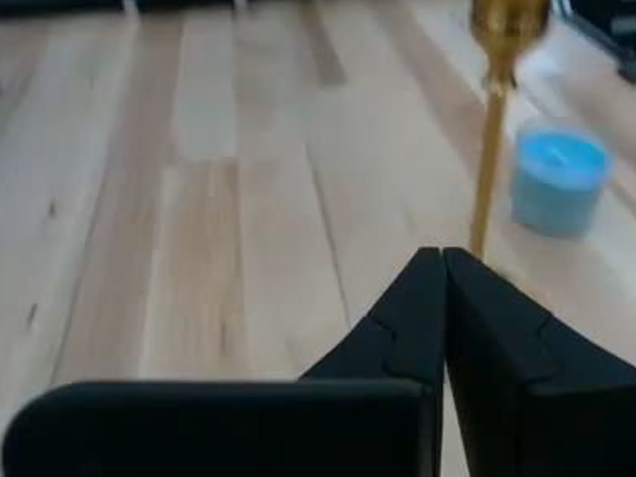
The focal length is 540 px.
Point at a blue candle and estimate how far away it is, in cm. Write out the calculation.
Pixel: (560, 160)
Endpoints: (537, 232), (570, 134)
Apparent size = √((570 − 537)² + (232 − 134)²) = 103 px
Physical size ≈ 5.7 cm
Distance from the camera = focal length × physical size / apparent size = 540 × 5.7 / 103 = 29.9 cm
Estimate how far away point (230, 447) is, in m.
0.036
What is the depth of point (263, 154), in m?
0.348
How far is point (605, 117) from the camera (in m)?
0.389
